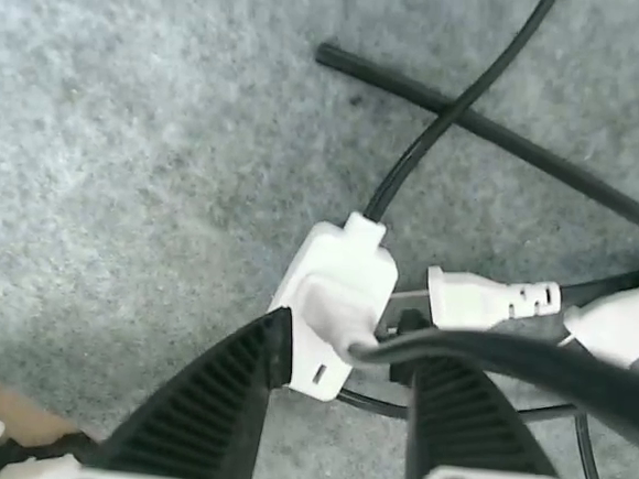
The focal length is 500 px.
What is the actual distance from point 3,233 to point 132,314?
4.6 cm

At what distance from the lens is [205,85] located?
143mm

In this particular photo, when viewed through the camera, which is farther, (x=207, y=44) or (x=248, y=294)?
(x=248, y=294)

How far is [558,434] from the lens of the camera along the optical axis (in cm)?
17.9

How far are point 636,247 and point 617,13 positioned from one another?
7.0 cm

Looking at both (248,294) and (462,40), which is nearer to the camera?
(462,40)

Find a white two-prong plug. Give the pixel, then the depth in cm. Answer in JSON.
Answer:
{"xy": [484, 296], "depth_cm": 14.9}

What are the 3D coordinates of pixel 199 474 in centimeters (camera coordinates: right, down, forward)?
(-1.9, 3.8, 8.0)

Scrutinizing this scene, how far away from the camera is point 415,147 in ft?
0.481

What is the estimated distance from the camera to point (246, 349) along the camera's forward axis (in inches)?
4.32

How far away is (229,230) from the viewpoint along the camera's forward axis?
157 millimetres

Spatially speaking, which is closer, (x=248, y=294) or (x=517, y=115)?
(x=517, y=115)

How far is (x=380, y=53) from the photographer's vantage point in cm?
13.8

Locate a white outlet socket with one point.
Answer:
(340, 285)

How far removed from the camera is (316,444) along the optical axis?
184 mm

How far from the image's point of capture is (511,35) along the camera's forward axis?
5.32 inches

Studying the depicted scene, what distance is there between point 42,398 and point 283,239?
104 millimetres

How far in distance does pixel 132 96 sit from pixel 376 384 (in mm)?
122

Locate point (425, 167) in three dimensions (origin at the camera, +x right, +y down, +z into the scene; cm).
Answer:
(3.2, -2.2, 14.8)
